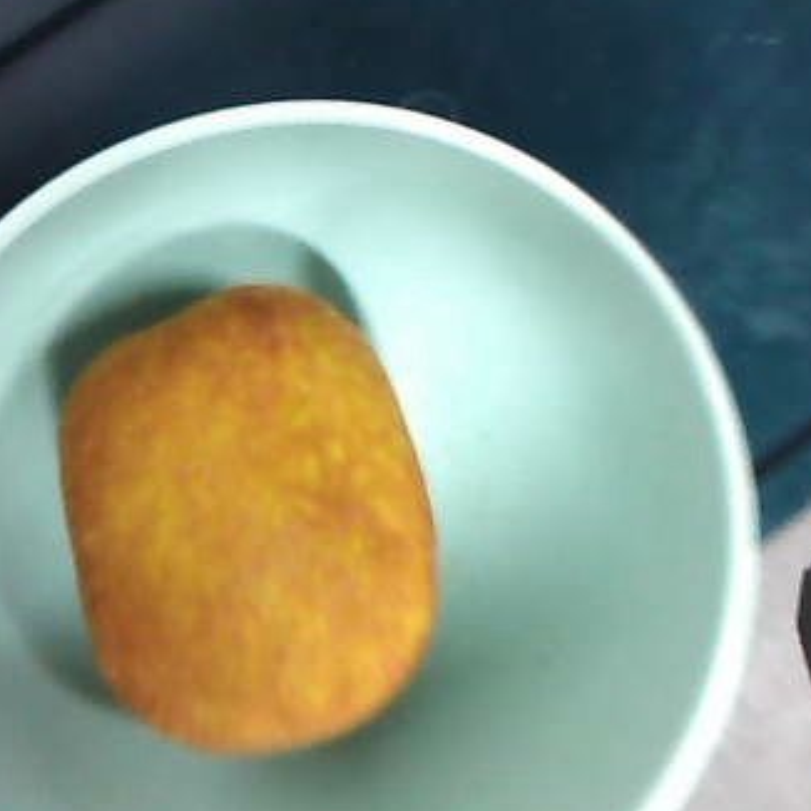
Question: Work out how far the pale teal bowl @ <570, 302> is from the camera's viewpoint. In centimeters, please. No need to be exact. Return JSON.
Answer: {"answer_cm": 18}

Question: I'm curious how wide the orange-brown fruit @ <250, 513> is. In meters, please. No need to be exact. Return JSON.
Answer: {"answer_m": 0.05}

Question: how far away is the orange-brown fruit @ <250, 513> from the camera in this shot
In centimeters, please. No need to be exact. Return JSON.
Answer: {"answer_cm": 16}

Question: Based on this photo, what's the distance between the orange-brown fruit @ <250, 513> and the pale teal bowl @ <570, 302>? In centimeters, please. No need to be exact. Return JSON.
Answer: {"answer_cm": 6}

